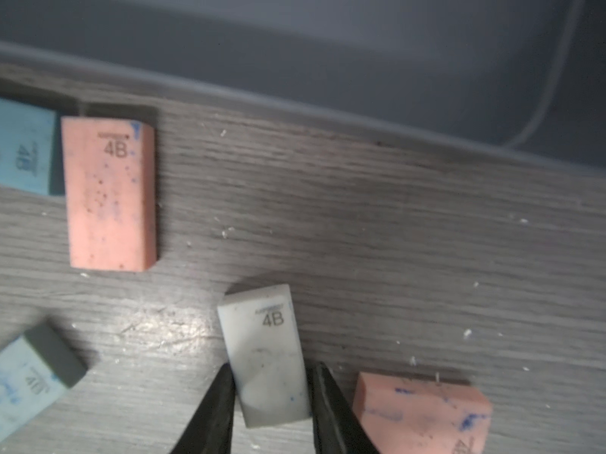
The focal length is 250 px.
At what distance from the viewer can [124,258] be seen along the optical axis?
7.6 cm

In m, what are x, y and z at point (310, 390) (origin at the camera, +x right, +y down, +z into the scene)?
(0.002, 0.052, 0.087)

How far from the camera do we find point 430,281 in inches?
3.68

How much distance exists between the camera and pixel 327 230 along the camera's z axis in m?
0.089

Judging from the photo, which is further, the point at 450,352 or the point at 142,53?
the point at 450,352

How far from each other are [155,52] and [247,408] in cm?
10.9

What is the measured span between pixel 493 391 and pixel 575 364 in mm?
30

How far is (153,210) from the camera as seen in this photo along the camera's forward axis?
0.082 metres

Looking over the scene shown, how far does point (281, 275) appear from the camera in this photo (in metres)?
0.090

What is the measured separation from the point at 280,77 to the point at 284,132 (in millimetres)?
15

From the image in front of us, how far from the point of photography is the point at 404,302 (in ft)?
0.308

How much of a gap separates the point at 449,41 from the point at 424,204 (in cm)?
4.6

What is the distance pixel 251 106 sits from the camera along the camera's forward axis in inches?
2.94

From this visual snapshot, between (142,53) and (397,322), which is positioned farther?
(397,322)

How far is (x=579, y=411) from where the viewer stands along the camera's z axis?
0.341 ft

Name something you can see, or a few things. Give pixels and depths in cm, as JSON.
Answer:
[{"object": "white eraser", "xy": [266, 354], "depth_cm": 8.1}, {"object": "box", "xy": [361, 58], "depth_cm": 7.9}]

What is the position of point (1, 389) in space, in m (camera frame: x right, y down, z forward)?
(-0.107, 0.054, 0.081)
